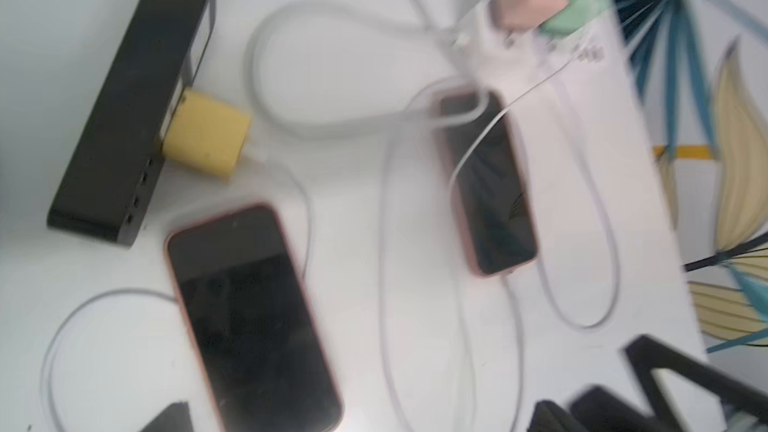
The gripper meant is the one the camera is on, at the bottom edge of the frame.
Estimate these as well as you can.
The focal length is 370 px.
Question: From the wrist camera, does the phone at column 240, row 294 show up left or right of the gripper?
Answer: left

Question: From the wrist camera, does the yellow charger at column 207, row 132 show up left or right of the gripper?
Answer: left

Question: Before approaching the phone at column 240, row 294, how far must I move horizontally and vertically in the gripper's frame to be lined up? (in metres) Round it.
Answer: left 0.08 metres, down 0.07 metres

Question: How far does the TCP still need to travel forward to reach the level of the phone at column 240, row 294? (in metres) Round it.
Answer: 0.12 metres

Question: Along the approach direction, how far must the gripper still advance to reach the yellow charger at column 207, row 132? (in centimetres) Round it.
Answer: 16 centimetres

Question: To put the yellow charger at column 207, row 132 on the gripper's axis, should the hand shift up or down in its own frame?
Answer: up

